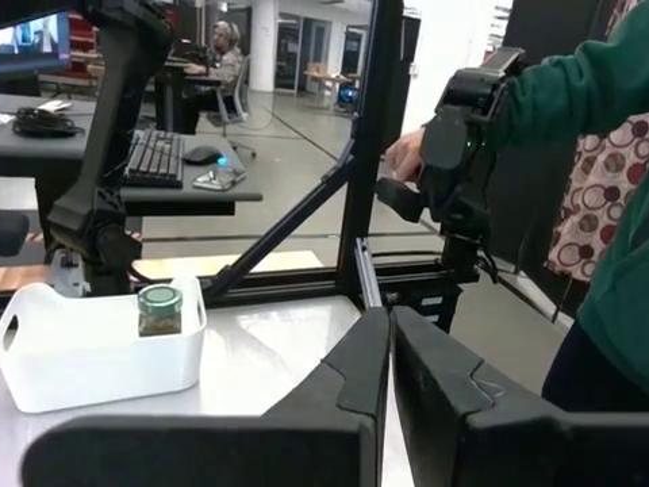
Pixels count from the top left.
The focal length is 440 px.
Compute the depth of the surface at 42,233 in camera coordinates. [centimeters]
It's about 82.9 centimeters away.

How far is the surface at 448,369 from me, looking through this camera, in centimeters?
I'd say 7.0 centimeters.

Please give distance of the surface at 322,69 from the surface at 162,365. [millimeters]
Roughly 4578 millimeters.

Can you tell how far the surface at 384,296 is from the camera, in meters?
Its depth is about 0.777 meters.

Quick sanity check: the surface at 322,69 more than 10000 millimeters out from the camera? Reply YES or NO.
NO.

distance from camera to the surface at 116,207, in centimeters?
Looks like 56.6 centimeters.

